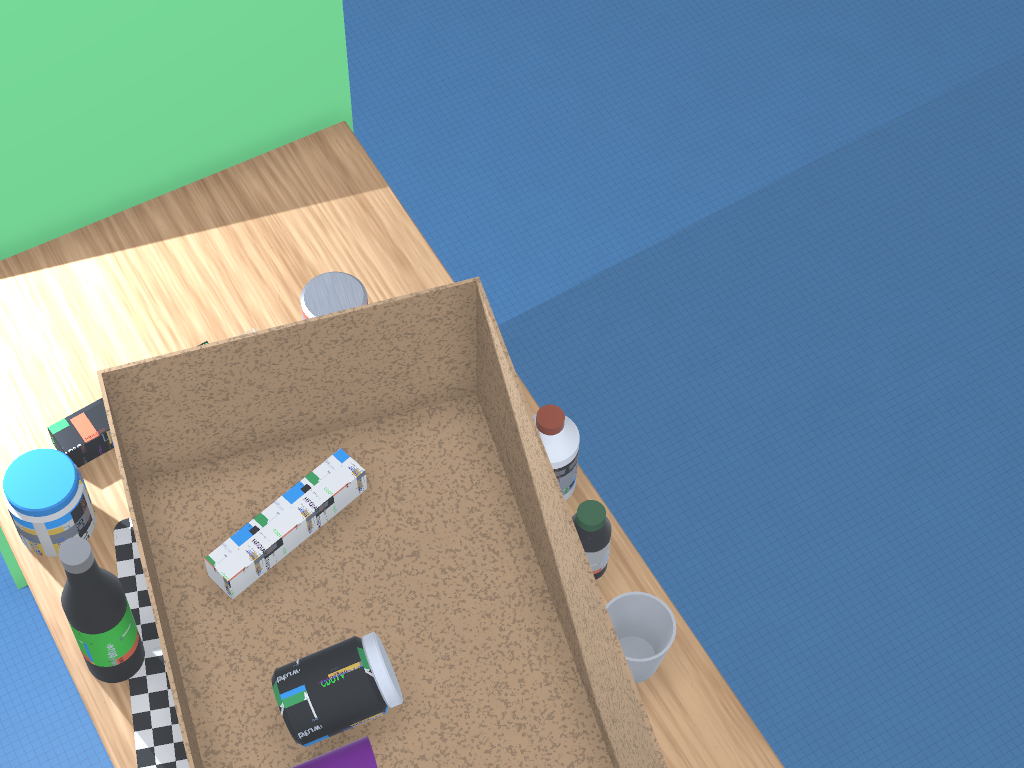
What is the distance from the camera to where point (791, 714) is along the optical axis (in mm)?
2649

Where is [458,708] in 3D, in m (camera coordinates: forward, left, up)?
(1.866, 0.055, -0.331)

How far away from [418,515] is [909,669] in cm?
102.1

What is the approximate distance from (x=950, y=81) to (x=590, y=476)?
1.079 m

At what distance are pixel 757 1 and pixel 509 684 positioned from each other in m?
1.922

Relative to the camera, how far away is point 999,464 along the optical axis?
2.887m

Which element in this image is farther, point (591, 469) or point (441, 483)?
point (591, 469)

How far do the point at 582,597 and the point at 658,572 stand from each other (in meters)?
1.021

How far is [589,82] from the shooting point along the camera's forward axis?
10.887 feet

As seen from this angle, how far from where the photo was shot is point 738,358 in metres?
2.991

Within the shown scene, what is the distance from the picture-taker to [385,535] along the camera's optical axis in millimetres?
1974

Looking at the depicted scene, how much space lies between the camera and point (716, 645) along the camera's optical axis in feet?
8.883

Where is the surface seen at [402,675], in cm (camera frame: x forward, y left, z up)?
(188.5, 11.3, -30.1)

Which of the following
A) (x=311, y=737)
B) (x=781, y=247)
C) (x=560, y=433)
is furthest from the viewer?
(x=781, y=247)

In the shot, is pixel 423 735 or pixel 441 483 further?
pixel 441 483

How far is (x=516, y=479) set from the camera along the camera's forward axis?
1960 mm

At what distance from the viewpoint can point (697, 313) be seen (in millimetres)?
3039
